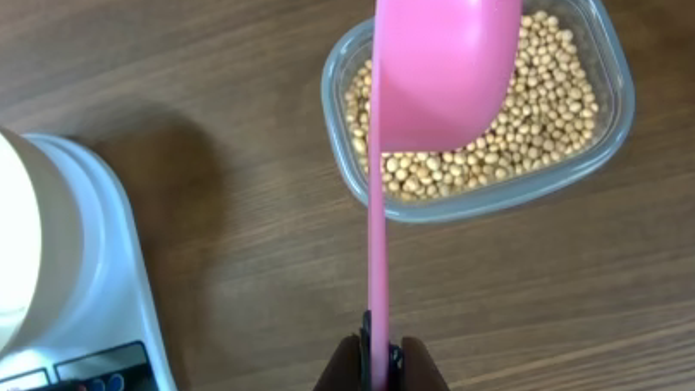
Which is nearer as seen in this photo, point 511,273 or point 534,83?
point 534,83

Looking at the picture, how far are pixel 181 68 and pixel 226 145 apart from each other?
0.068 m

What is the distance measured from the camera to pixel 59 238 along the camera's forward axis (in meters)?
0.322

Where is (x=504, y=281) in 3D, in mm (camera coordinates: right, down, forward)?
(101, 54, 353)

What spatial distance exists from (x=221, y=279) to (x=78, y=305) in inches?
3.49

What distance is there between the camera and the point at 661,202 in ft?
1.101

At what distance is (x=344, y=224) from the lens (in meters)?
0.376

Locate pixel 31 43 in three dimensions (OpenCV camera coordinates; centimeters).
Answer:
(-24.0, -11.6, 43.2)

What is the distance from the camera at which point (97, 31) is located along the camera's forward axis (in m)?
0.421

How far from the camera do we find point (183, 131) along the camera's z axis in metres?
0.403

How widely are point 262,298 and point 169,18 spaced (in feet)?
0.701

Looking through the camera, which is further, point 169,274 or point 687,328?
point 169,274

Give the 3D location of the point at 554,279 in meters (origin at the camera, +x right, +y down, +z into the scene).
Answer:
(0.131, 0.053, 0.347)

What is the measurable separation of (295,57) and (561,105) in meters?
0.183

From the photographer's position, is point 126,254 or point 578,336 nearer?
point 578,336

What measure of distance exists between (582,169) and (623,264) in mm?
93

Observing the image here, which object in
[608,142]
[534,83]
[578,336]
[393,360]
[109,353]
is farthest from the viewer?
[109,353]

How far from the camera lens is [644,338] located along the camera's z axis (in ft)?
1.098

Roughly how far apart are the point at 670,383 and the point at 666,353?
0.68 inches

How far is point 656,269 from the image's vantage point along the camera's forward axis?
335 millimetres

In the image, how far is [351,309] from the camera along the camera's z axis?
373 mm

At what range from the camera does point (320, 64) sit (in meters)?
0.384

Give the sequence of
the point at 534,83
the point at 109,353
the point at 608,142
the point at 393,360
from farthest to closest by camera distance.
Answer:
1. the point at 109,353
2. the point at 534,83
3. the point at 608,142
4. the point at 393,360
